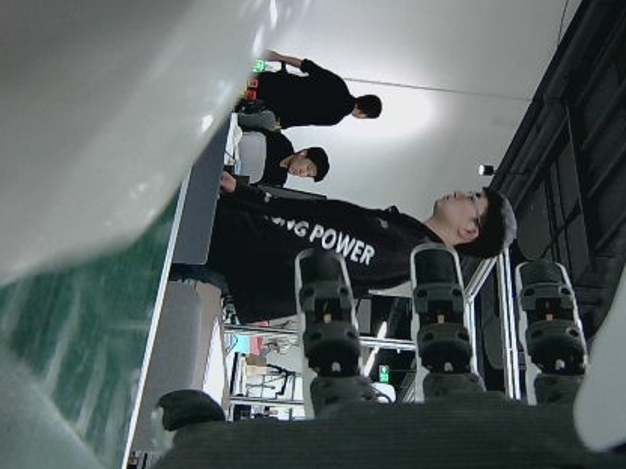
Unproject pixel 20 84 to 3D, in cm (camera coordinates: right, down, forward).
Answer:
(-8.5, -4.4, 21.2)

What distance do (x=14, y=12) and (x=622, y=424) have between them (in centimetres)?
18.9

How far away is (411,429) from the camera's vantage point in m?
0.114

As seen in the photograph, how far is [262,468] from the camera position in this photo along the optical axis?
110mm

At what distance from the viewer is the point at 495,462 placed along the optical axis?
0.347ft

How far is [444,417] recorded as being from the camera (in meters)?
0.116

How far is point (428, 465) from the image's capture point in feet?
0.350

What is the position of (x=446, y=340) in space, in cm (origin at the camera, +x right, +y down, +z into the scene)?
(4.2, 3.3, 21.7)

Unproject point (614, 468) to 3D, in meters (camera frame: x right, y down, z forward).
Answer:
(0.041, 0.032, 0.093)

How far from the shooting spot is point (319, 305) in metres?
0.259

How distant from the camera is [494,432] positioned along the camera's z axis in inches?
4.41

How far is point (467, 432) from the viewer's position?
0.112m

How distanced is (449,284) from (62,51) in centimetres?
14.3

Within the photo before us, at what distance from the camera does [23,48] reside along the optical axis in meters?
0.207
